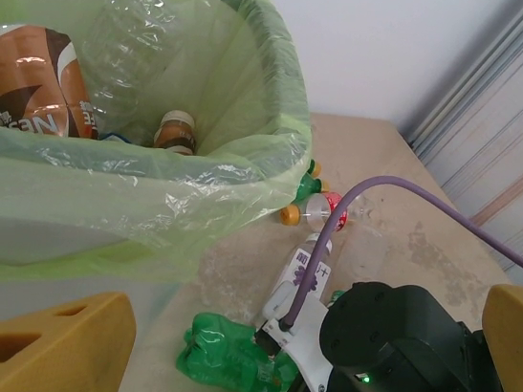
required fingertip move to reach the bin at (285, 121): Left by 1.1cm; up by 0.8cm; forward by 11.9cm
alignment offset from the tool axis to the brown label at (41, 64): Left by 17.4cm; up by 2.7cm
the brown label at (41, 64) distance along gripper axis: 17.8cm
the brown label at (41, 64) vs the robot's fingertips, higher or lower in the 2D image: Higher
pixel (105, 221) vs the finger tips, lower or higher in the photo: Higher
